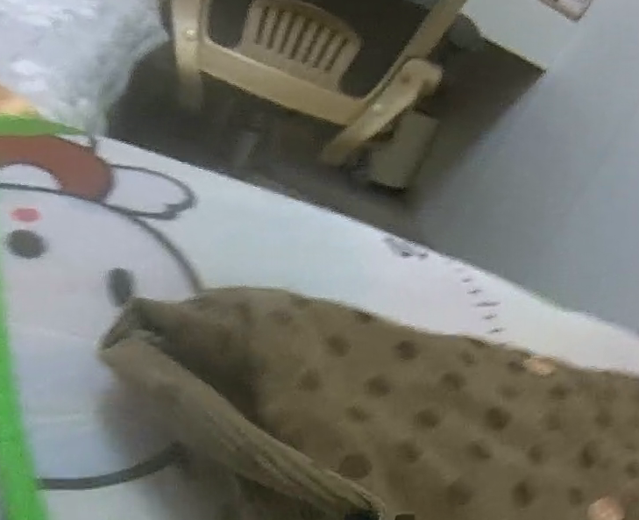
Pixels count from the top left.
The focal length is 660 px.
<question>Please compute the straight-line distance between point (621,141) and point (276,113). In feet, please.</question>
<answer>Around 2.3 ft</answer>
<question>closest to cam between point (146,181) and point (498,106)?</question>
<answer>Point (146,181)</answer>
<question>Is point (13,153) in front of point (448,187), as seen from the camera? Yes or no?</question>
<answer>Yes</answer>
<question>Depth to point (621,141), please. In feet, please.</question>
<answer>Around 4.0 ft</answer>
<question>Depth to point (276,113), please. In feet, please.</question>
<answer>Around 3.6 ft</answer>
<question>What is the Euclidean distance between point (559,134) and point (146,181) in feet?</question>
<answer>Around 4.2 ft</answer>
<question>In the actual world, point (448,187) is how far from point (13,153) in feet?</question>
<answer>Around 5.3 ft</answer>
